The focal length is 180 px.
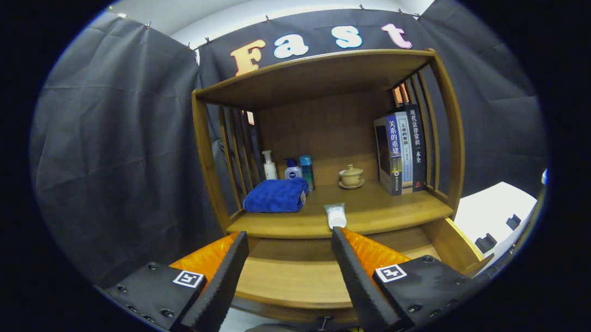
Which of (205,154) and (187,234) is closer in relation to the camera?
(205,154)

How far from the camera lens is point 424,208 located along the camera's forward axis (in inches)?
13.07

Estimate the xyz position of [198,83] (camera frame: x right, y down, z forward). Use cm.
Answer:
(-76.7, -75.4, 112.2)

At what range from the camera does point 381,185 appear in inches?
22.63

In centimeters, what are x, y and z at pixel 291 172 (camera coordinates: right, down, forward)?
(-1.6, 2.8, 65.3)

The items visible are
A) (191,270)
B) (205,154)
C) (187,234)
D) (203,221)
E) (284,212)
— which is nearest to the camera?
(191,270)

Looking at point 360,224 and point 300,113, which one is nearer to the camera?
point 360,224

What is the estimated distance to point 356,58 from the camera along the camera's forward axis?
301mm

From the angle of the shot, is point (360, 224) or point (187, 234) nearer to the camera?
point (360, 224)

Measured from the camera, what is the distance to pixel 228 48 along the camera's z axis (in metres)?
1.046

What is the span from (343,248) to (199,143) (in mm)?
394

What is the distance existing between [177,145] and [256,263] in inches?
37.32

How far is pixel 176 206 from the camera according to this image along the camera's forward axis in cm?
85.3

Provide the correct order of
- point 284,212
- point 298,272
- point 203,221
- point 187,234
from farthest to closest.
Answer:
point 203,221
point 187,234
point 284,212
point 298,272

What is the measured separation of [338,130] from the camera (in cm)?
65.0

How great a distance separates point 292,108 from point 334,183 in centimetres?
37.6

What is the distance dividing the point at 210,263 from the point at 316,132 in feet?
2.084

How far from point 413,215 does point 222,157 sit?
1.150 m

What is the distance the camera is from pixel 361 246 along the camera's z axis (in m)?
0.110

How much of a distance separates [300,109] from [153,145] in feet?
2.704

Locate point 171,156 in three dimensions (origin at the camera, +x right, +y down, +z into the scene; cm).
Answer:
(-74.0, -5.9, 88.0)

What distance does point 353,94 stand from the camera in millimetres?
608

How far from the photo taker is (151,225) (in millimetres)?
643
